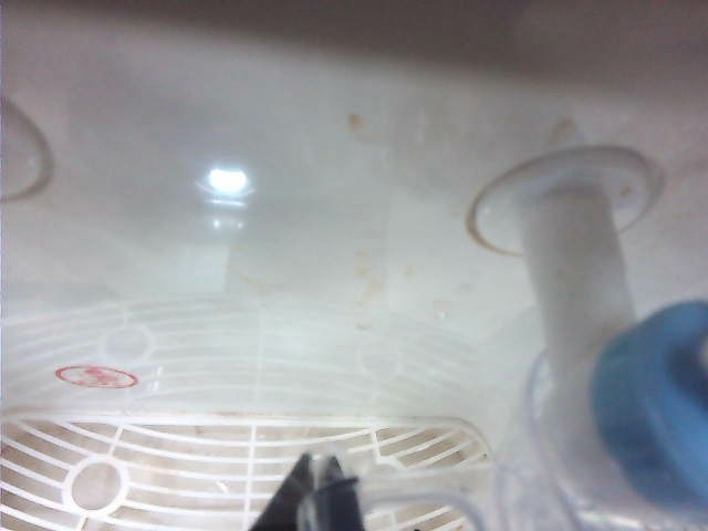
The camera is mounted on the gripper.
How far off is the point at column 96, row 454 from whoever took this picture?
[A] 20.9 cm [B] 12.5 cm
Answer: [A]
camera to the point at column 252, row 49 distance pls
[A] 6.5 cm [B] 4.4 cm
Answer: [A]
the depth at the point at column 252, row 92?
[A] 13.3 cm [B] 7.1 cm [C] 25.1 cm
Answer: [B]
